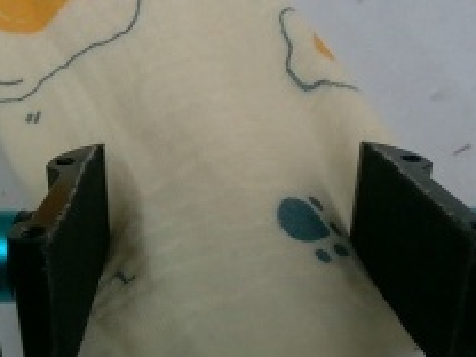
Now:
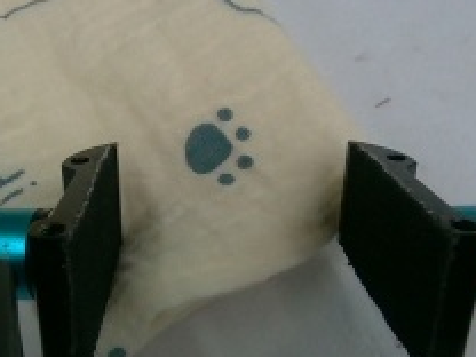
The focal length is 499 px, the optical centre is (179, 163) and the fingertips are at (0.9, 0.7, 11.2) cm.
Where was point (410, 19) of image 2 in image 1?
out of view
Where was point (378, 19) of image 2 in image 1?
[459, 52]
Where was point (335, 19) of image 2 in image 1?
[409, 51]
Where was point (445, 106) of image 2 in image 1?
out of view
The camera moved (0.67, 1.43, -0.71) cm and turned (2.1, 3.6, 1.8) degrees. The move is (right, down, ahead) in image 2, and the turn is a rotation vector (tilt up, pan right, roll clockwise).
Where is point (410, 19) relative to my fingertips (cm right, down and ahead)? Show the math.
Same point in image 1: out of view, so can't triangulate
Depth: about 13.7 cm
Right of the camera = (x - centre x) * depth / focal length = (410 - 179) * 13.7 / 499 = 6.3 cm
Down from the camera = (y - centre y) * depth / focal length = (19 - 163) * 13.7 / 499 = -4.0 cm
Offset = (right, down, depth) - fingertips = (6.3, -4.0, 13.7) - (0.9, 0.7, 11.2) = (5.4, -4.7, 2.5) cm
Between the fingers? no
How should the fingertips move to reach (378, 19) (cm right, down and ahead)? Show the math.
Same point in image 1: (459, 52)
Lens distortion: small
With the camera's turn undone = (459, 52) rotated by (-2.1, -3.6, -1.8) degrees = (414, 66)
Disparity in y = 66 - 19 = 47 px
Pixels from centre = 66 - 163 = -97 px
Depth = (focal length * move down - pixels from centre * move ahead) / disparity = (499 * 1.43 - (-97) * (-0.71)) / 47 = (713.57 - 68.87) / 47 = 644.7 / 47 = 13.7 cm
Right of the camera = (x - centre x) * depth / focal length = (378 - 179) * 13.7 / 499 = 5.5 cm
Down from the camera = (y - centre y) * depth / focal length = (19 - 163) * 13.7 / 499 = -4.0 cm
Offset = (right, down, depth) - fingertips = (5.5, -4.0, 13.7) - (0.9, 0.7, 11.2) = (4.6, -4.7, 2.5) cm
Between the fingers? no
